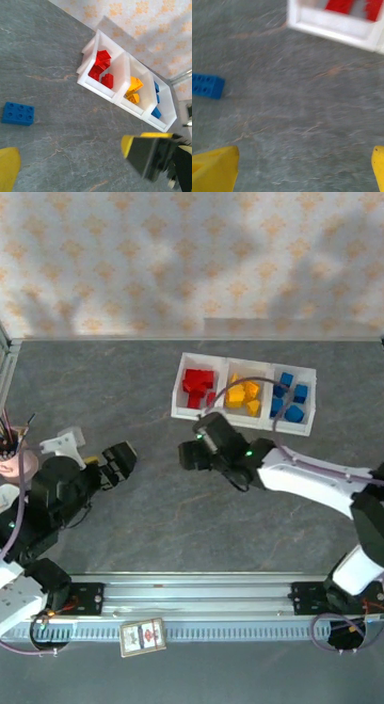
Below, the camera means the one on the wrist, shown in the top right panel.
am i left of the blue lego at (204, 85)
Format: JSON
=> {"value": false}
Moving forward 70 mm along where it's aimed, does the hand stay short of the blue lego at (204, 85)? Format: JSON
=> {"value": true}
